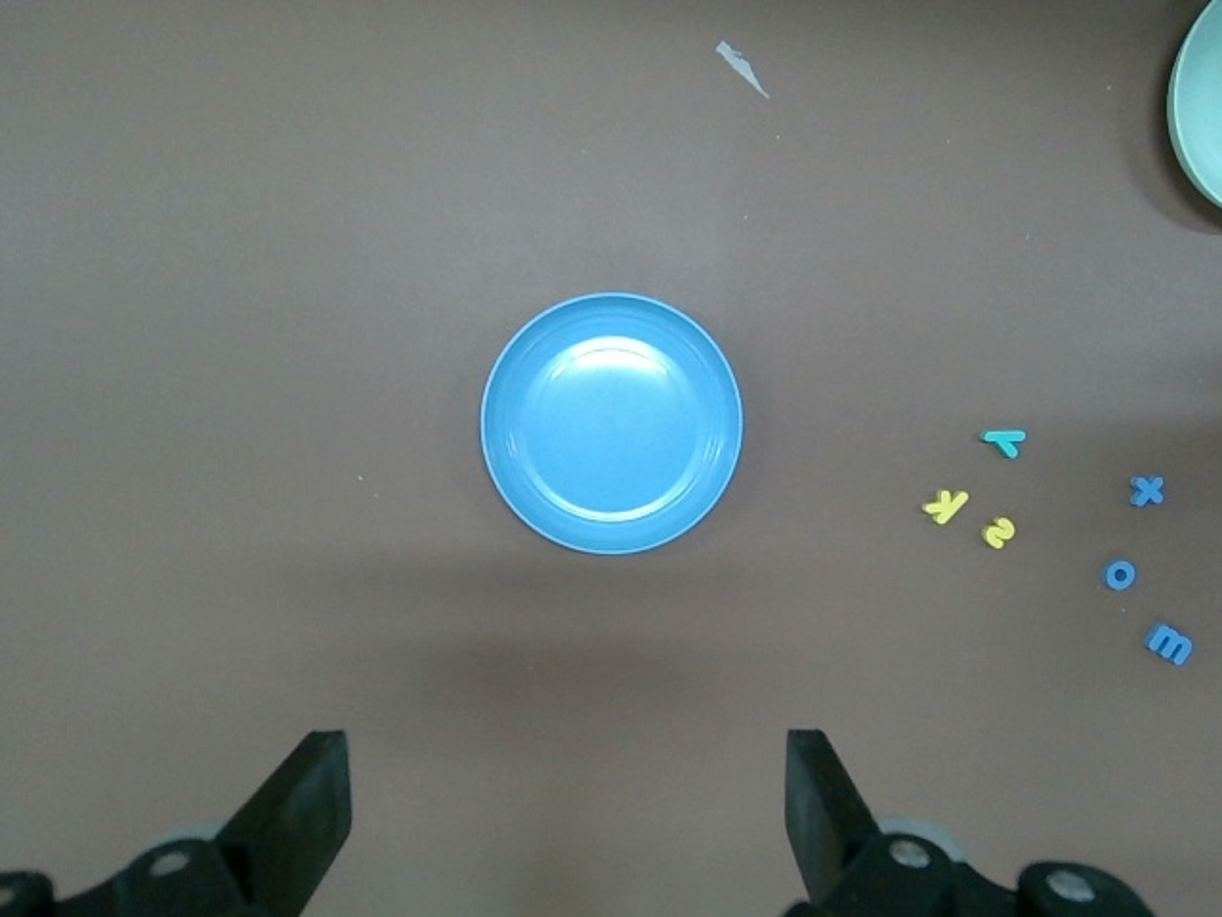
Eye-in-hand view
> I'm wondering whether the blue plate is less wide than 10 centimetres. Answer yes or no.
no
